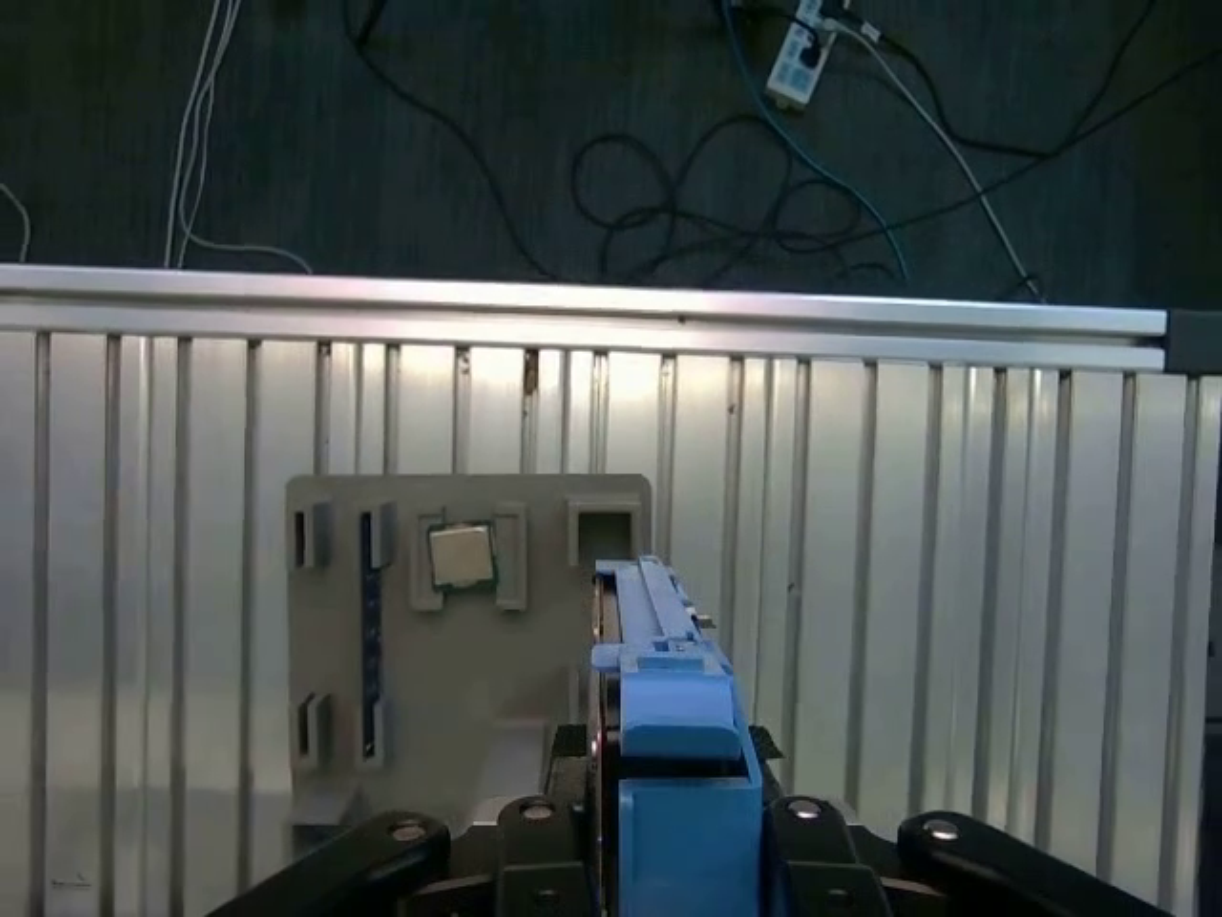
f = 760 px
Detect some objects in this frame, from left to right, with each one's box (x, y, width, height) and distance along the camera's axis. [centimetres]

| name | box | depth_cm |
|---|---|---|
| white cable | [166, 0, 147, 273] | 125.3 |
| black cable | [342, 0, 519, 287] | 128.3 |
| silver square chip | [428, 523, 68, 67] | 42.0 |
| white power strip | [766, 0, 72, 111] | 126.2 |

